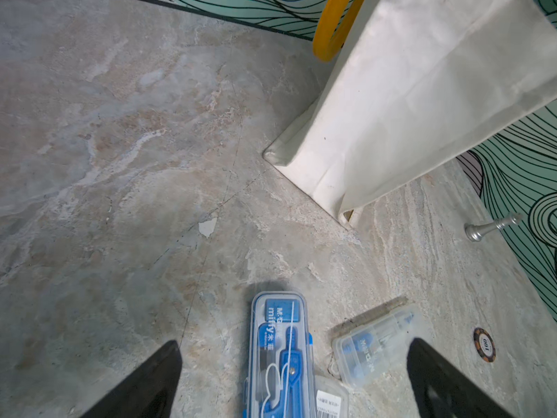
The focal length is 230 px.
> Which side should the gripper move toward to increase its distance from the blue-rimmed case at x=281, y=340?
Right
> Quick question: the barcode label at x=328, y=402 or the yellow handle, which is farther from the gripper's fingertips?
The yellow handle
> Would moving the gripper ahead by 10cm carry its fingertips past the blue-rimmed case at x=281, y=340?
Yep
